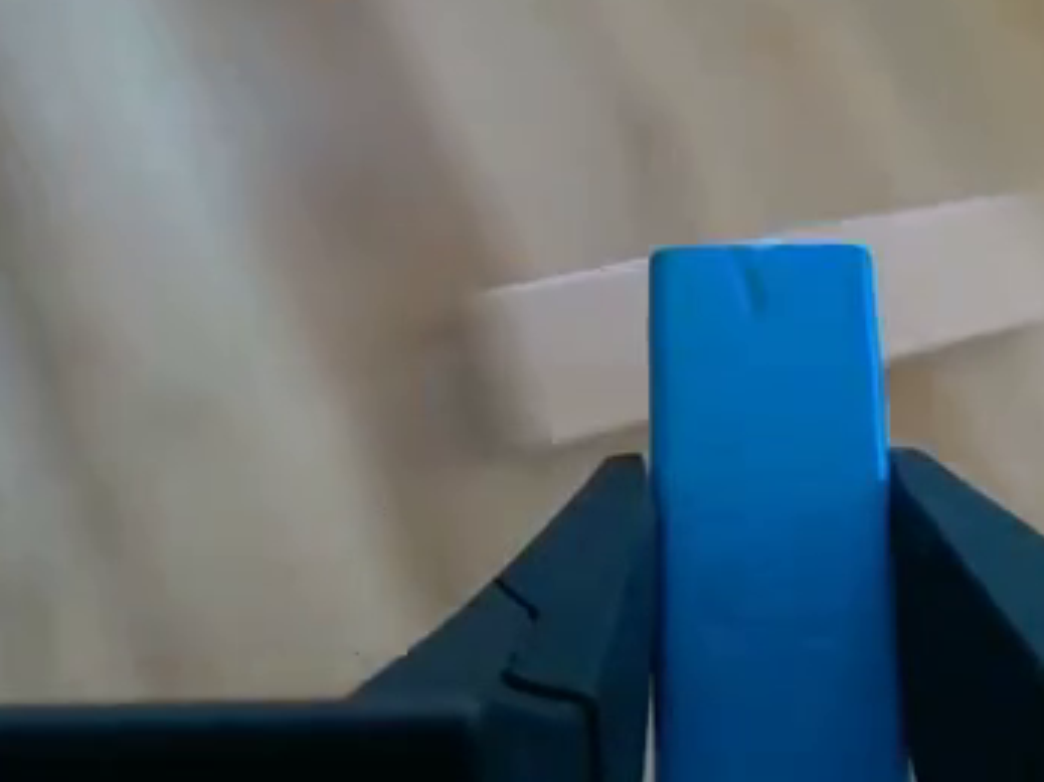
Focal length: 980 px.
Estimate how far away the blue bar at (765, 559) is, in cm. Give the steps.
Real span ≈ 2.0 cm
Opposite edges: (662, 561), (889, 557)
Apparent span = √((889 - 662)² + (561 - 557)²) = 227 px
Distance from the camera = focal length · real span / apparent span = 980 · 2.0 / 227 = 8.6 cm
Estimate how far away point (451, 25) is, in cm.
20.3
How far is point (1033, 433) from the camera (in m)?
0.219
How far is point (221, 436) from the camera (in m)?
0.172
